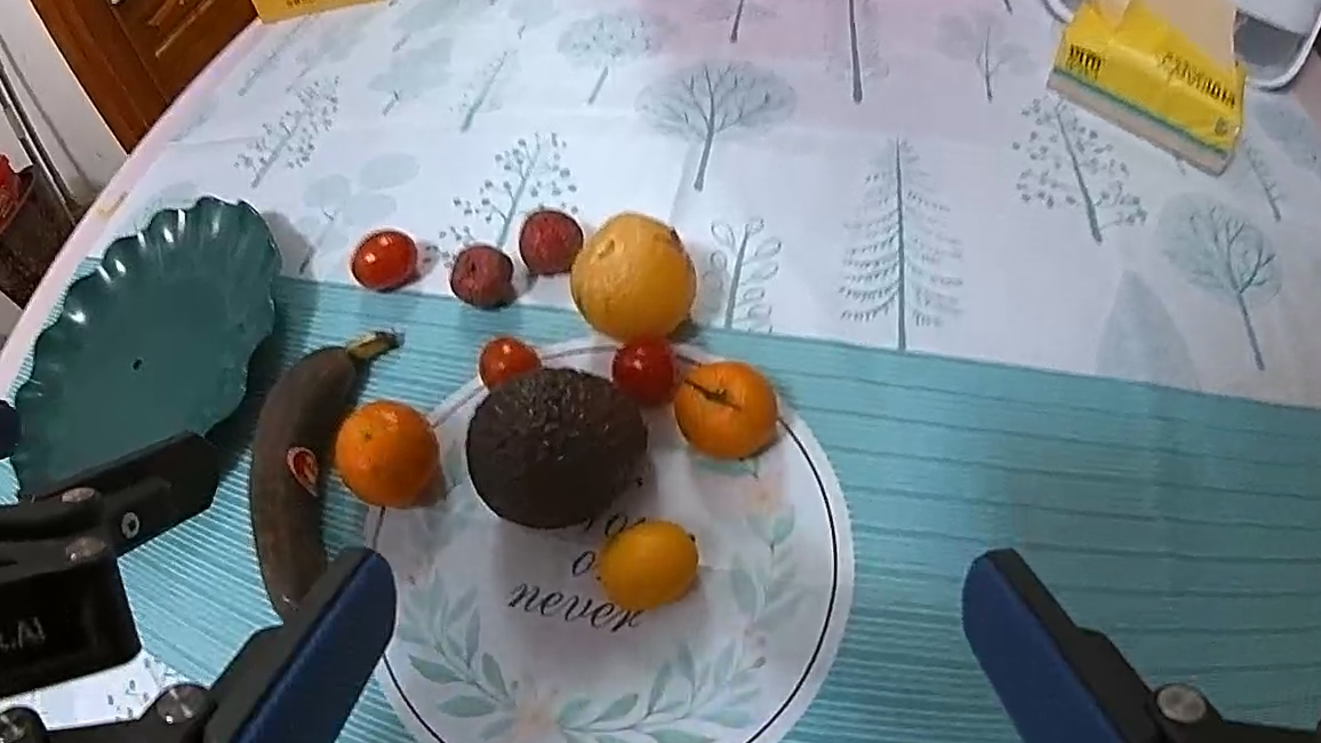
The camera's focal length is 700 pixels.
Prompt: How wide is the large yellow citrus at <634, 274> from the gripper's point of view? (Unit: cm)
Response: 5.2 cm

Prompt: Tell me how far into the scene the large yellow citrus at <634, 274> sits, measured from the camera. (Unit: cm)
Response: 28.3 cm

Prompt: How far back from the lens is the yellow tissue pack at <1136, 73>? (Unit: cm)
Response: 34.3 cm

